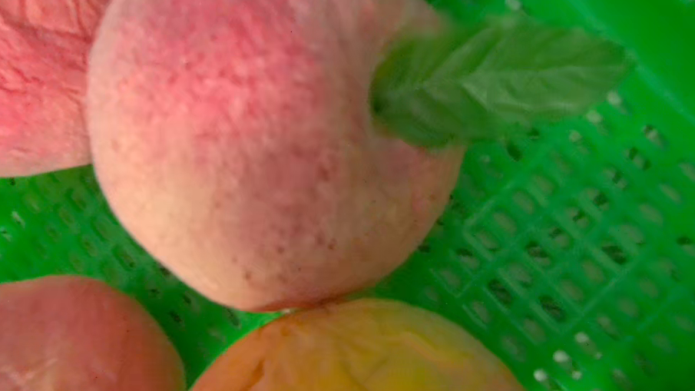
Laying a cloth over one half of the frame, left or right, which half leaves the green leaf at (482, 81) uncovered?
Left
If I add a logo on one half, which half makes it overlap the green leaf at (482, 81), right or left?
Right
